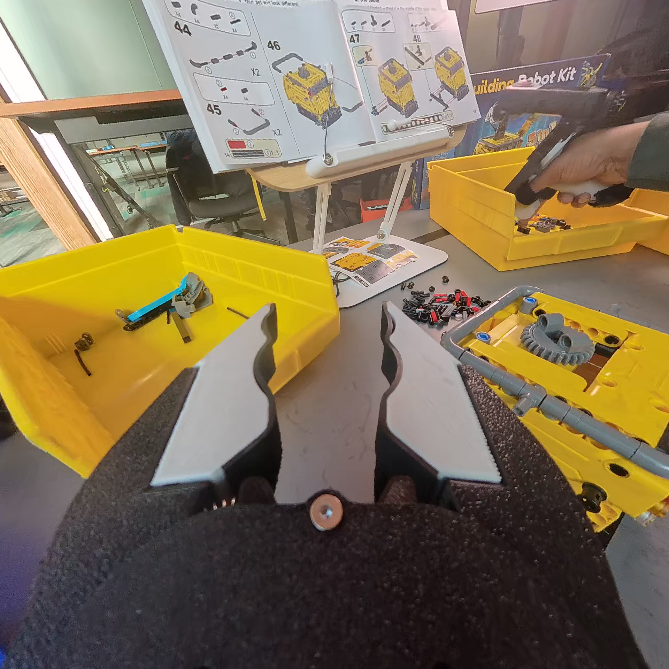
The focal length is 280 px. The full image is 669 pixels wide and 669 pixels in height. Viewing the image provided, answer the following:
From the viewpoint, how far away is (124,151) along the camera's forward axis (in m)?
3.746

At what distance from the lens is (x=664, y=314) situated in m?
0.291

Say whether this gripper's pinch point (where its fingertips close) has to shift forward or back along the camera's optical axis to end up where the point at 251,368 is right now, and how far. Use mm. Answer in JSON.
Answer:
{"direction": "back", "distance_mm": 61}

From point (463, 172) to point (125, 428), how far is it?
0.662 metres

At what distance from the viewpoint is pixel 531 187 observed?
39.7 centimetres

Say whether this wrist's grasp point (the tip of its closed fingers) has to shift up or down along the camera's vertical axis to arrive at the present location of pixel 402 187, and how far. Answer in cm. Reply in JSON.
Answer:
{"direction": "up", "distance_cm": 20.3}

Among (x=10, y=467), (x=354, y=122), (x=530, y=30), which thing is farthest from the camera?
(x=530, y=30)

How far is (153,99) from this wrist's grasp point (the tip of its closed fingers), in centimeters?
156.5

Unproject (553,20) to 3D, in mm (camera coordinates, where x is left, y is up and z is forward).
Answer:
(-393, 564, 503)

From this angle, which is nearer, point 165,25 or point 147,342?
point 165,25

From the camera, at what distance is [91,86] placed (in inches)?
98.96

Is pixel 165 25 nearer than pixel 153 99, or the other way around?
pixel 165 25

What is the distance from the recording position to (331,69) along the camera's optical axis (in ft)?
0.924

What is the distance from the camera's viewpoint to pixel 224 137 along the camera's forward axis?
232 mm

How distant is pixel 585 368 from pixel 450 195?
0.435 meters

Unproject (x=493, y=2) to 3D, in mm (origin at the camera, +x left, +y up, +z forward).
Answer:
(-283, 592, 500)

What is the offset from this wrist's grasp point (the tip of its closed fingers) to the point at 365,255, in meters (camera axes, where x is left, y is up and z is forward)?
(-0.050, 0.113, 0.299)

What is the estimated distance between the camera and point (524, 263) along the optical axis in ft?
1.254

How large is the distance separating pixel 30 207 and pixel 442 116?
6.970 metres

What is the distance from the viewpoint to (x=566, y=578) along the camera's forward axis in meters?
0.047

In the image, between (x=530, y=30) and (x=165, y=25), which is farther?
(x=530, y=30)

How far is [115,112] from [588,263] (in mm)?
1748

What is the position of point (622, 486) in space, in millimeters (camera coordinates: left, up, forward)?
(-103, -55, 101)

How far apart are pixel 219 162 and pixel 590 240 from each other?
43.5cm

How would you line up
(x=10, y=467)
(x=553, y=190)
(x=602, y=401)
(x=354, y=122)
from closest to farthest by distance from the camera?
1. (x=602, y=401)
2. (x=10, y=467)
3. (x=354, y=122)
4. (x=553, y=190)

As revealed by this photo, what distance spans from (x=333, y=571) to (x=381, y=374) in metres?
0.230

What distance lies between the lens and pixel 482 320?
6.21 inches
